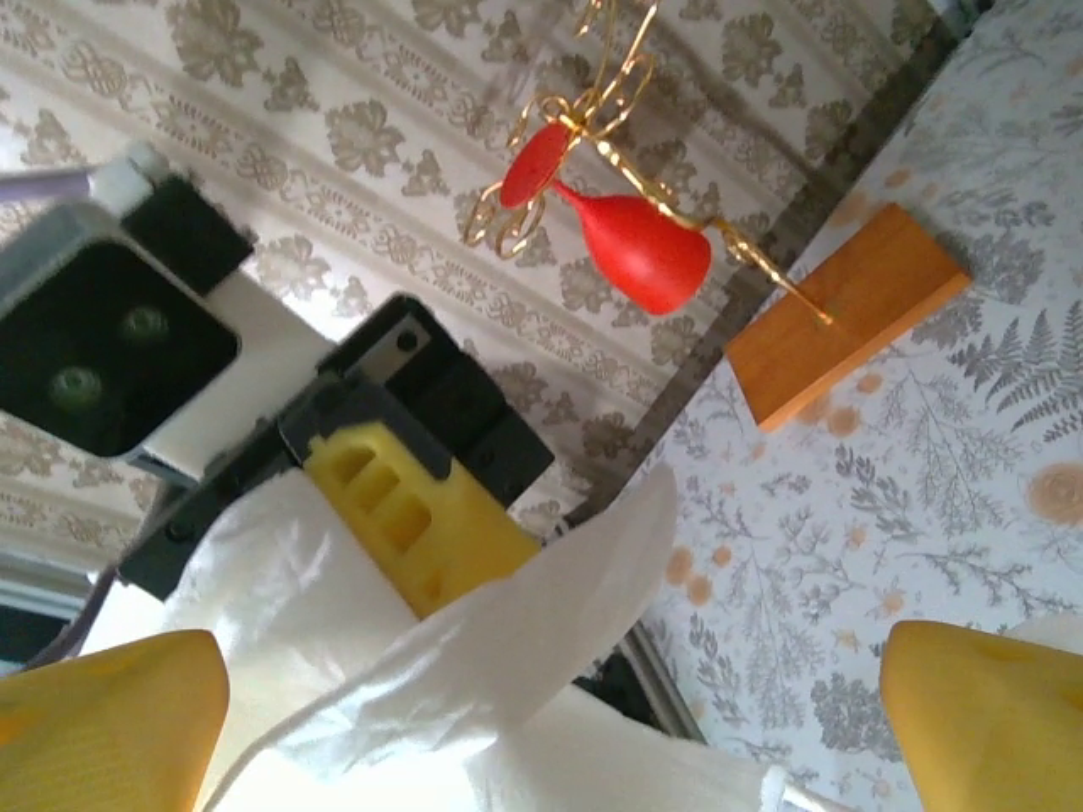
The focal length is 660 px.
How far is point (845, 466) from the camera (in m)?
0.552
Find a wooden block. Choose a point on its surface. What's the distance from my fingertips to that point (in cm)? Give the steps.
Where the fingertips would meet: pixel (554, 657), depth ≈ 9.3 cm
Wooden block: pixel (889, 278), depth ≈ 57.3 cm
Ahead = object depth − fingertip depth = 57.3 − 9.3 = 48.0 cm
Right of the fingertips ≈ 29.8 cm
Down from the fingertips ≈ -14.7 cm
Straight-line distance = √(ahead² + right² + down²) = √(48.0² + 29.8² + (-14.7)²) = 58.4 cm
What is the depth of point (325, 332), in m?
0.668
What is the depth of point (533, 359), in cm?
74.6
